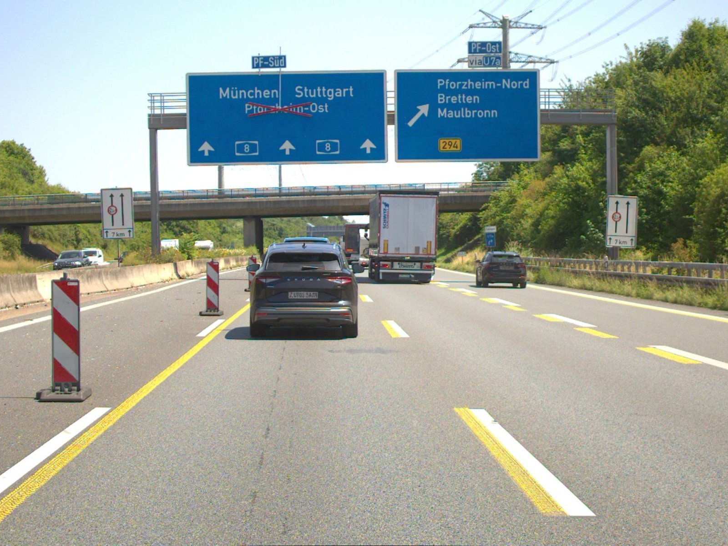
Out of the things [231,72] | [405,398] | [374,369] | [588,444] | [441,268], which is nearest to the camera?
[588,444]

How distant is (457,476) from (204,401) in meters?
5.40

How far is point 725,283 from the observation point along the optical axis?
43976mm

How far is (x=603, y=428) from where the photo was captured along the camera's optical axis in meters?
13.2

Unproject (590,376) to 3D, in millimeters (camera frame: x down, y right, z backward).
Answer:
(1248, 2767, -19050)

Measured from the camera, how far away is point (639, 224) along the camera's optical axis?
6180 cm

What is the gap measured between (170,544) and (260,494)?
1653mm

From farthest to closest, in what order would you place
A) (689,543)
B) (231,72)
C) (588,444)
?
(231,72) → (588,444) → (689,543)

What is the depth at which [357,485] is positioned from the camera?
33.1ft

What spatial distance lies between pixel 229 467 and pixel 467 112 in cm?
6268

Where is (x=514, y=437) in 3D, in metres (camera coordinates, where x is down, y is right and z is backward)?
(1.32, 1.21, -12.60)

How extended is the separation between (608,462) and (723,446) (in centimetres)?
142

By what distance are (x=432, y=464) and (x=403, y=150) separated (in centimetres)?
6149

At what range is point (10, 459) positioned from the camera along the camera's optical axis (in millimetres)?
11071

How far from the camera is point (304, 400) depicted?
15504 millimetres

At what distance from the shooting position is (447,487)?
32.8 feet

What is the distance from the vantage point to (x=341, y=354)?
22.0 m

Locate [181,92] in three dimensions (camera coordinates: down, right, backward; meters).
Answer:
(-8.45, -8.58, -73.35)

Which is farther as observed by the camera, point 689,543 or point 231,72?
point 231,72

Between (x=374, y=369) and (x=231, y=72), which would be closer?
(x=374, y=369)

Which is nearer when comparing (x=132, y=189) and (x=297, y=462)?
(x=297, y=462)

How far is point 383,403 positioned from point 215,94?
2286 inches

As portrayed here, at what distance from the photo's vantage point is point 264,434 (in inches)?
500
